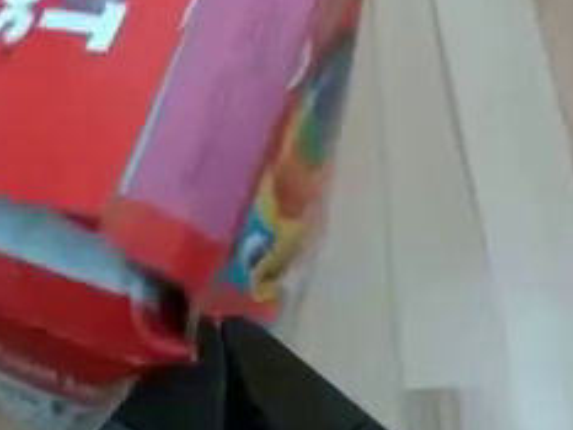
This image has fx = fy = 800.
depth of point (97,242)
3.3 inches

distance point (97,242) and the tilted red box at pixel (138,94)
0.7 inches

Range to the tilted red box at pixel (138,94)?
3.4 inches

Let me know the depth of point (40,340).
3.4 inches

